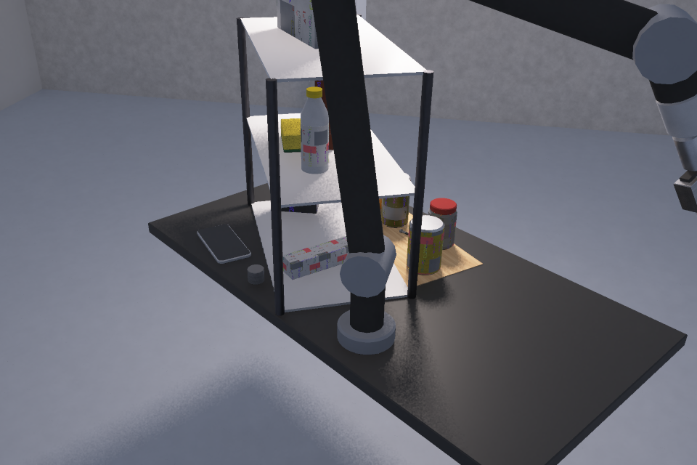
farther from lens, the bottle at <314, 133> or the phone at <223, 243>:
the phone
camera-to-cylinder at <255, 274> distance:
1.4 m
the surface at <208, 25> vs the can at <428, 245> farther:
the surface at <208, 25>
